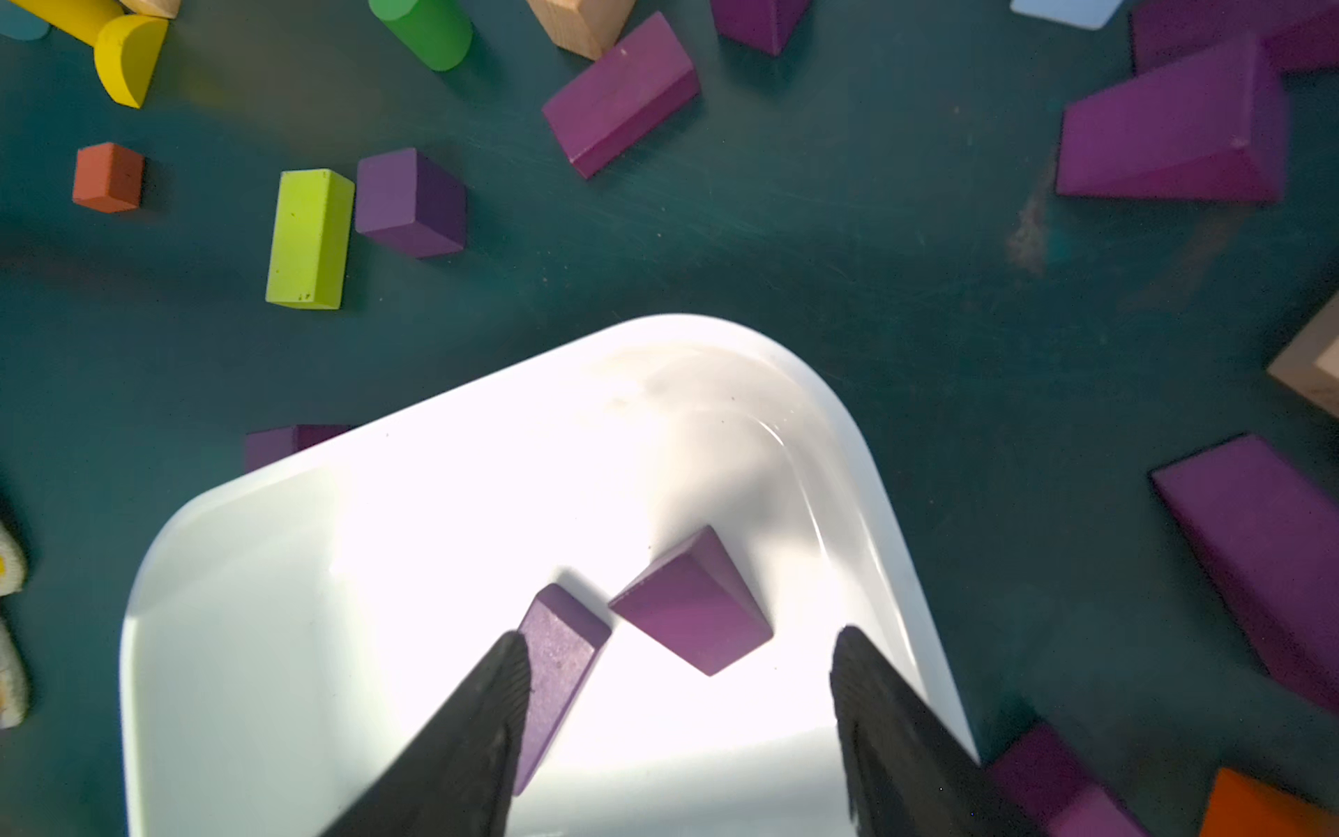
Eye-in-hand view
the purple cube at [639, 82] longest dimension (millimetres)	58
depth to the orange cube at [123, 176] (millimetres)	267
